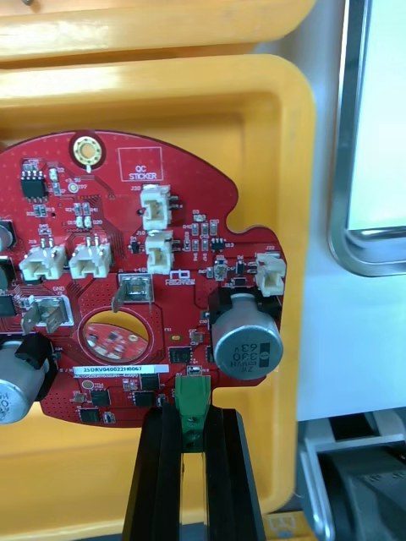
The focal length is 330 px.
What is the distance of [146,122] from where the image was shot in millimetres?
206

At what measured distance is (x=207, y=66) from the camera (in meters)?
0.143

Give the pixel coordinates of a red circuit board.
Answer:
(127, 254)

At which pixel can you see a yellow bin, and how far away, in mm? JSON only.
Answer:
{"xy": [254, 93], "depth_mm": 152}

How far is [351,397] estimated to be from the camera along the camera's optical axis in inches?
12.12

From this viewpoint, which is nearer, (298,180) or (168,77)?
(168,77)

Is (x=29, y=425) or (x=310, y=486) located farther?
(x=310, y=486)

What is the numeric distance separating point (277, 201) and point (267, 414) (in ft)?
0.497

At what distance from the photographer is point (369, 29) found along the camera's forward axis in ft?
0.644

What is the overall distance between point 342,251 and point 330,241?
0.037ft

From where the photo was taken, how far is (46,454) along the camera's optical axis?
29.4cm

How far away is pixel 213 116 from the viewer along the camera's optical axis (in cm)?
20.9

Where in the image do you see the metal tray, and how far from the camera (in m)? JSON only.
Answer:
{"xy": [339, 237], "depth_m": 0.220}

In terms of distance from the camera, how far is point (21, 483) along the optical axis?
276mm

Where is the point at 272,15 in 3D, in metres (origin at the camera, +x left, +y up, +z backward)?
(-0.033, 0.103, -0.137)

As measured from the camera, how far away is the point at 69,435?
292mm

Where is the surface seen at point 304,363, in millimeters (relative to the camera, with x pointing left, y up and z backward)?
(-96, -89, -289)

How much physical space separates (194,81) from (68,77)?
2.10 inches

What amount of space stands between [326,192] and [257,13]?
12.8 centimetres

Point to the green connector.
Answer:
[192, 401]

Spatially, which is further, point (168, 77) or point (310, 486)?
point (310, 486)
